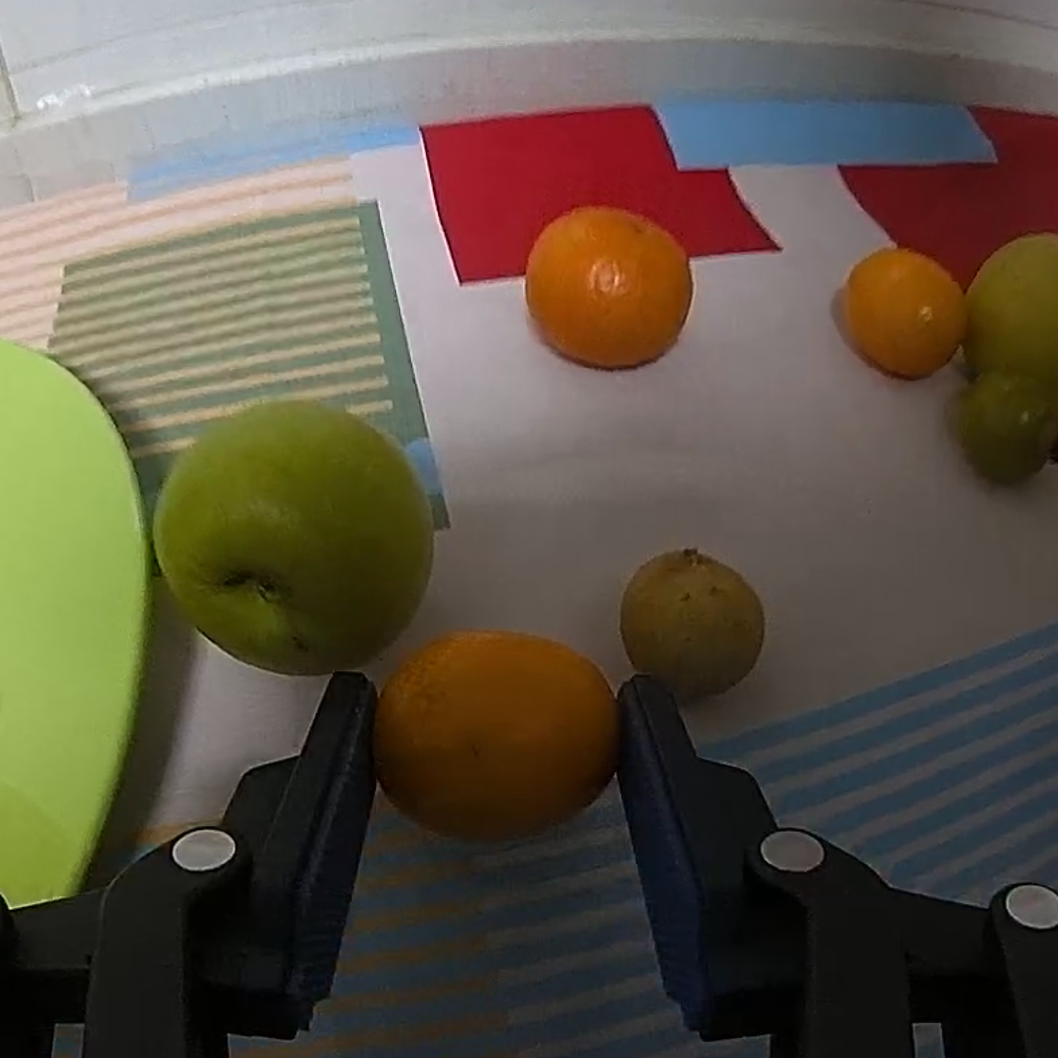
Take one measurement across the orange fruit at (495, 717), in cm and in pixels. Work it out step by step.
Physical span: about 2.9 cm
Opposite edges: (495, 631), (495, 838)
Span in pixels = 838 - 631 = 207 px
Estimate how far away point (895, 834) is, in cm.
12.8
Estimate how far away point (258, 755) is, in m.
0.141
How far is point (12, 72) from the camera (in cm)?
23.6
